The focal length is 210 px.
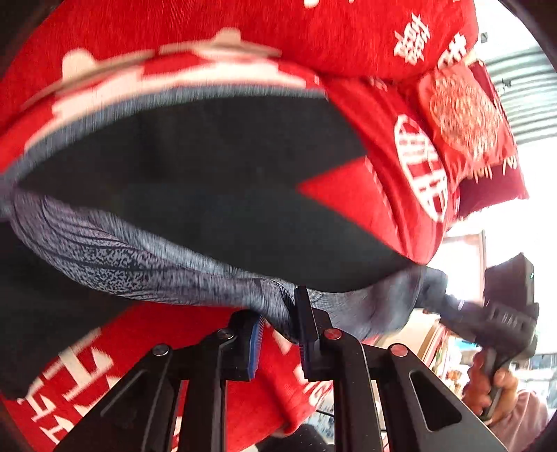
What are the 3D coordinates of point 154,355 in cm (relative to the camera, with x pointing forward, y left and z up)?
(6.1, 4.7, -4.5)

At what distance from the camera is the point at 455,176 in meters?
0.481

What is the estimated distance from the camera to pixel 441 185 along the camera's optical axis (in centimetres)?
42.9

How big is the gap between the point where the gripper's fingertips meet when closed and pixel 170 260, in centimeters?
6.8

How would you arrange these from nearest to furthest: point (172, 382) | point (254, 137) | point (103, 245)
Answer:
point (172, 382), point (103, 245), point (254, 137)

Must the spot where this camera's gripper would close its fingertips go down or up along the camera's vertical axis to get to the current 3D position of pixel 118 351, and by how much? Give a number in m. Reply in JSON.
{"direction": "down", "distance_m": 0.052}

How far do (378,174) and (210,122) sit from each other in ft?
0.824

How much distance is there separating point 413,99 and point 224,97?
58.6 centimetres

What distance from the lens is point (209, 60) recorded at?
0.611ft

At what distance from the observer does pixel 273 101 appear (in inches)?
8.50

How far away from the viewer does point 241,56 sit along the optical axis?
21.2cm

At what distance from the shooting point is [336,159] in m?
0.240

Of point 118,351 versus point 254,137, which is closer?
point 118,351

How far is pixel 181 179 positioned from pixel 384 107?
1.448ft

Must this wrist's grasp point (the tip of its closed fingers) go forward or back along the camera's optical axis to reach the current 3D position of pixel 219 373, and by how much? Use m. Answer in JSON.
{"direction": "back", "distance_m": 0.073}

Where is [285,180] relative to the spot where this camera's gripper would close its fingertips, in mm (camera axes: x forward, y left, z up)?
(63, -6, 85)

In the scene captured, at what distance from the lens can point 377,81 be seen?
0.394 m

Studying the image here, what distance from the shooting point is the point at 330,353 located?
0.070m

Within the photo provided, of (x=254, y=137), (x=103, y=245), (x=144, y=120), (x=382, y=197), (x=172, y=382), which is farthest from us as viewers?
(x=382, y=197)

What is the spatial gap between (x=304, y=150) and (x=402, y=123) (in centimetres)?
34.8

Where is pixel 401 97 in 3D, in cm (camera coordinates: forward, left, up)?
(44.4, -35.1, 39.4)

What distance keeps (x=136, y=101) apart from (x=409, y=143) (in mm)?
486

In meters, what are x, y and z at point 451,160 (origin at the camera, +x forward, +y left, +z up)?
(0.468, -0.528, 0.230)

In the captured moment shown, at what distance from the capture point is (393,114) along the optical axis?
14.74 inches

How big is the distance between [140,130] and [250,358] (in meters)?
0.186

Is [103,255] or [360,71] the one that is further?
[360,71]
